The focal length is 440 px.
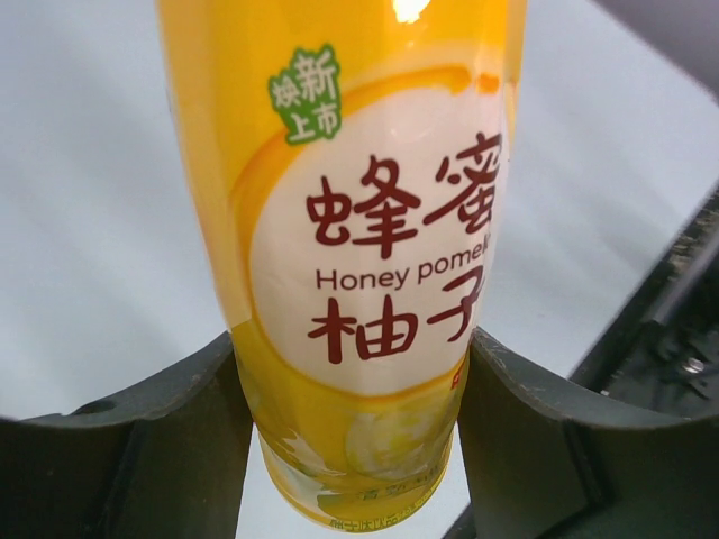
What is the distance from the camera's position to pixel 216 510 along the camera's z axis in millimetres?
101

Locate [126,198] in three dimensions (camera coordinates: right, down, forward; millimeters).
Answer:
(-223, -70, 410)

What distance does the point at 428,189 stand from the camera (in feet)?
0.21

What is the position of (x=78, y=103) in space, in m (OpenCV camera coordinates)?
(-0.283, -0.168, 0.431)

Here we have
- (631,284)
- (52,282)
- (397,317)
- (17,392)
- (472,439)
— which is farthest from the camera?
(631,284)

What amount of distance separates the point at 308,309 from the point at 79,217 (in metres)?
0.41

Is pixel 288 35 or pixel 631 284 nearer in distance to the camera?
pixel 288 35

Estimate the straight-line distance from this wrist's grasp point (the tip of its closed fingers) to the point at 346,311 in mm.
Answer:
77

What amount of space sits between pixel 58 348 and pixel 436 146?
411 mm

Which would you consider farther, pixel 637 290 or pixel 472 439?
pixel 637 290

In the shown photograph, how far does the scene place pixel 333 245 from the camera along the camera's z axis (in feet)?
0.22

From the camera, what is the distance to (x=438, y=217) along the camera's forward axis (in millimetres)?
68

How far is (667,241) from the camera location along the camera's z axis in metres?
0.48

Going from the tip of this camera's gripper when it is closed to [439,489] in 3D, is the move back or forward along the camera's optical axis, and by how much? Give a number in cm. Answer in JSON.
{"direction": "forward", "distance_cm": 22.5}

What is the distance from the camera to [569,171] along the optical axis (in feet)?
1.59

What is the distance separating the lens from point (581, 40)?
54.4 cm

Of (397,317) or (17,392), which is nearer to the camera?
(397,317)

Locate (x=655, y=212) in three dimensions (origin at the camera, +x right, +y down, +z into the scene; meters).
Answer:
(0.326, -0.067, 0.485)

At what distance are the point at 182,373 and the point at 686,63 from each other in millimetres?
746

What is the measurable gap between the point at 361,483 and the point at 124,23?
0.54 metres

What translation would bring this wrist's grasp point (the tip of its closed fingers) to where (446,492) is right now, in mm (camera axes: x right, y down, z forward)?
(73, 170, 224)

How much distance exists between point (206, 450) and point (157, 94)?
0.45 meters

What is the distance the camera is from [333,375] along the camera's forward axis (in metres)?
0.08

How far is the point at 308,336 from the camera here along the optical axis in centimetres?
7.7

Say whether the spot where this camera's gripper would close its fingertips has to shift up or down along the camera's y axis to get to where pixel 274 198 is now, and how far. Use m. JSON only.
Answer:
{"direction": "up", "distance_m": 0.029}

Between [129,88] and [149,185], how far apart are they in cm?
11.4

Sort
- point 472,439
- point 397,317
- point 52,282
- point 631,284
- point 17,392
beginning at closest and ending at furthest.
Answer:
point 397,317, point 472,439, point 17,392, point 52,282, point 631,284
